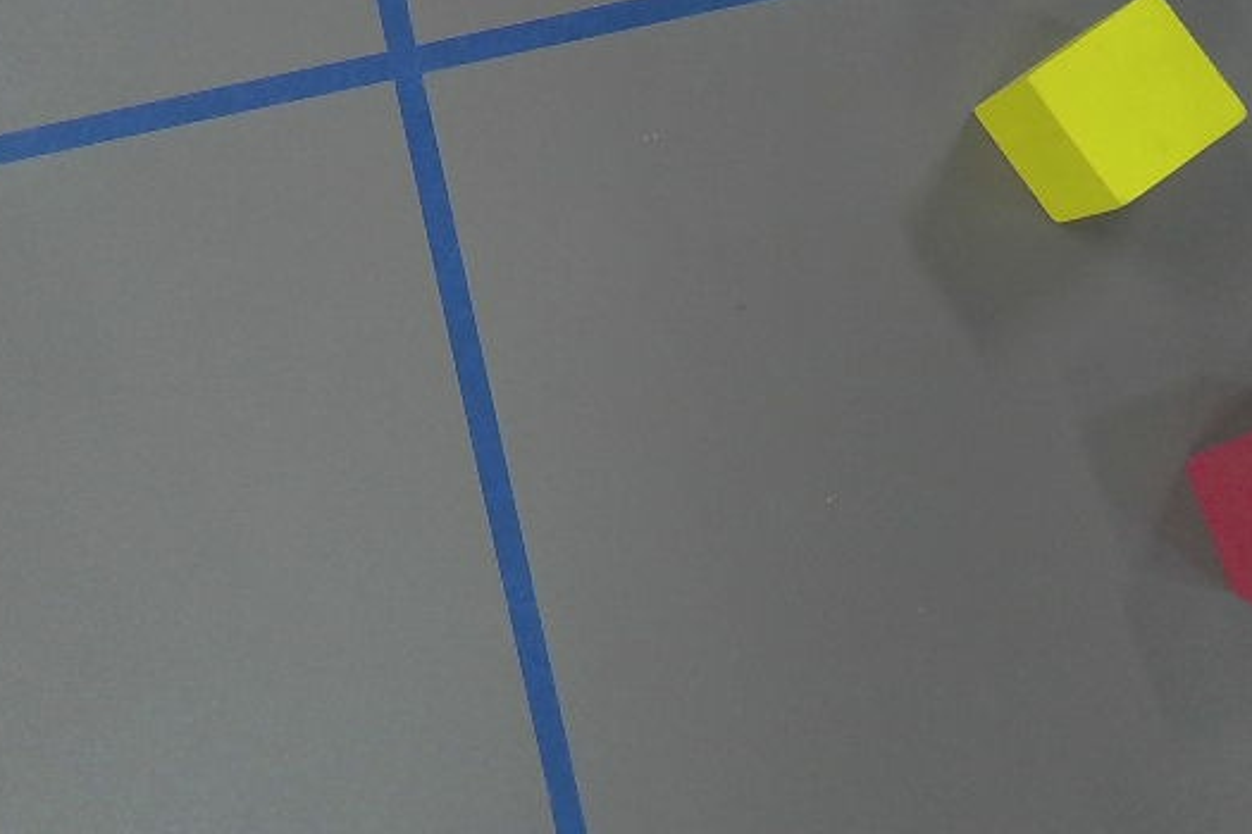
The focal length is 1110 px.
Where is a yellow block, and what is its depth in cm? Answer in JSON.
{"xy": [1129, 101], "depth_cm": 33.7}
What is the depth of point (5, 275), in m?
0.38
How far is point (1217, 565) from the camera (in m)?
0.38
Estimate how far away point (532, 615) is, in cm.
37.8
